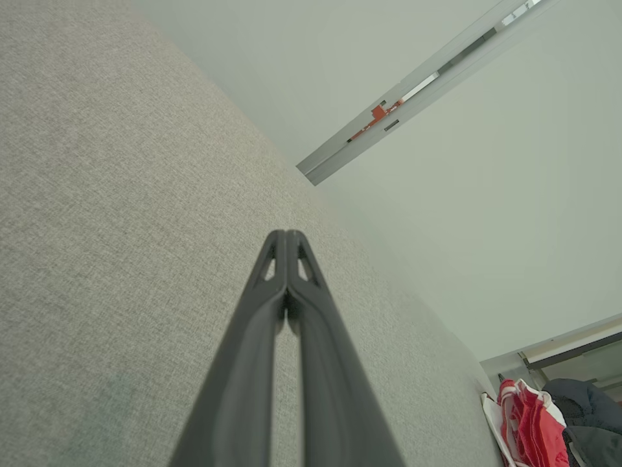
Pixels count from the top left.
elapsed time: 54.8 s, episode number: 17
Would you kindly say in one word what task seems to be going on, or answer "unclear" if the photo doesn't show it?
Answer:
Unclear
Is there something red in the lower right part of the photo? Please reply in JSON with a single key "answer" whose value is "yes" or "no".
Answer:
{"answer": "yes"}
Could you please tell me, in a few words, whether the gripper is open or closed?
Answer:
It is closed.
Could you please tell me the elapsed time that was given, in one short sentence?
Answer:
The elapsed time is 54.8 s.
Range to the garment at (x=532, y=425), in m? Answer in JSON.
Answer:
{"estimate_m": 0.498}
